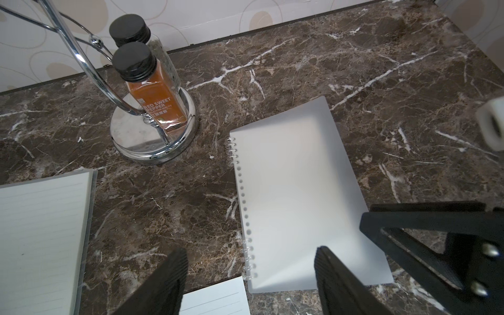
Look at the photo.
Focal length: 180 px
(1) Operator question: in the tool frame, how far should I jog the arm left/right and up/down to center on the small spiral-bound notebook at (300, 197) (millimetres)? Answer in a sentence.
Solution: In the end effector's frame, pointing the fingers straight at the small spiral-bound notebook at (300, 197) calls for a shift of 73 millimetres to the right and 75 millimetres down.
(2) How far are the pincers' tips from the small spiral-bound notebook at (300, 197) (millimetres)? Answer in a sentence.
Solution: The straight-line distance between the gripper tips and the small spiral-bound notebook at (300, 197) is 176 millimetres.
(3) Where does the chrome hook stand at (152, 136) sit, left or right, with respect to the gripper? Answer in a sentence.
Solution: The lateral correction needed for the chrome hook stand at (152, 136) is to the left.
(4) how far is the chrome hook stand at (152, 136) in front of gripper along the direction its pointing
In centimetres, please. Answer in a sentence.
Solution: Along the tool axis, the chrome hook stand at (152, 136) sits beyond the tool tip by 20.0 centimetres.
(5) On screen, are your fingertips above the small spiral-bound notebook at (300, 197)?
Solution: No.
